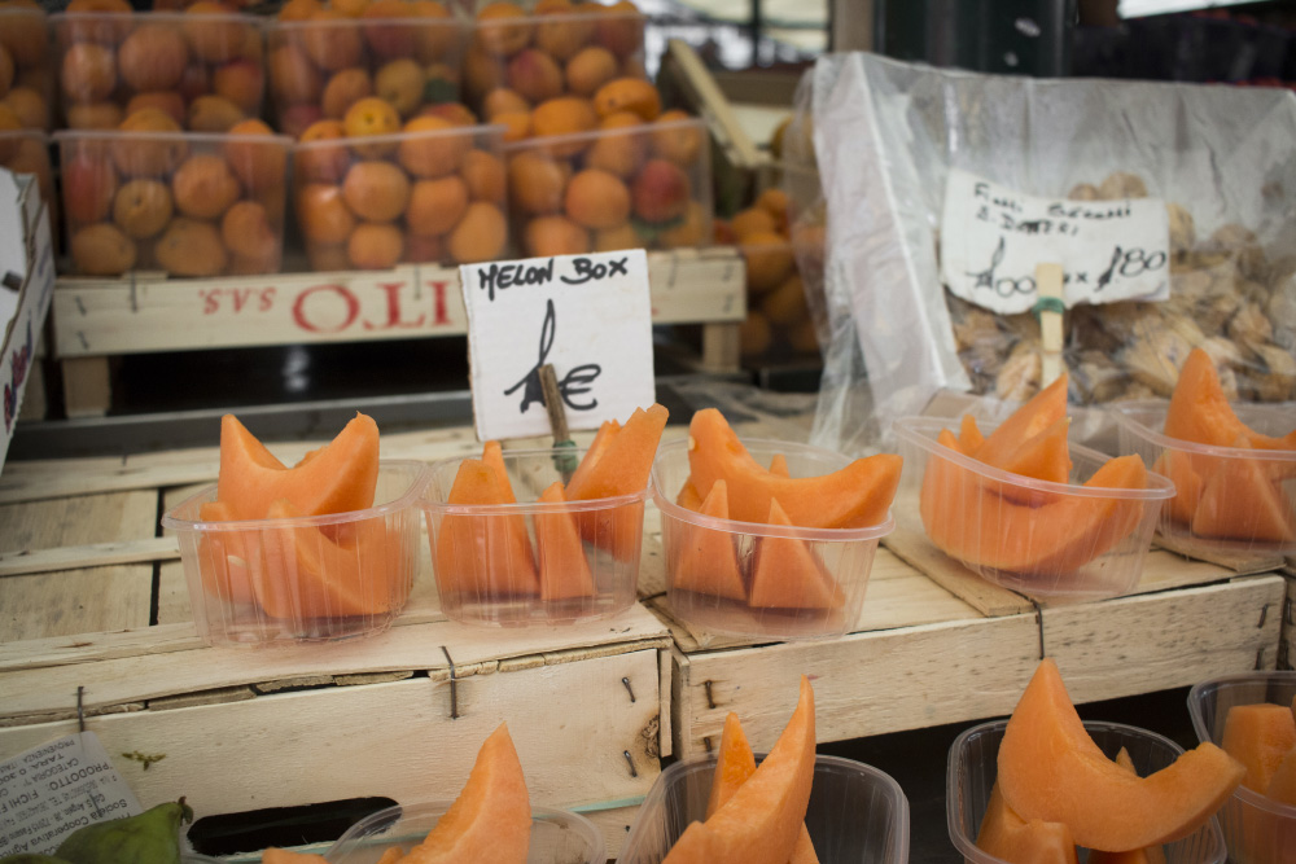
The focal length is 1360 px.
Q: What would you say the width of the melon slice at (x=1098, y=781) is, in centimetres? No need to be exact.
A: My estimate is 4 centimetres.
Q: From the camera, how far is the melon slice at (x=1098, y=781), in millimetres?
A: I'd estimate 615 millimetres.
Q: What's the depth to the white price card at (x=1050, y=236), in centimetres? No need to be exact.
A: Looks like 96 centimetres.
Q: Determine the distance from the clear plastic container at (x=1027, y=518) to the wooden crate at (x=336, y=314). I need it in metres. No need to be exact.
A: approx 0.53 metres
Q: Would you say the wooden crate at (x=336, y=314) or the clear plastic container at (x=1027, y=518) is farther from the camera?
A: That would be the wooden crate.
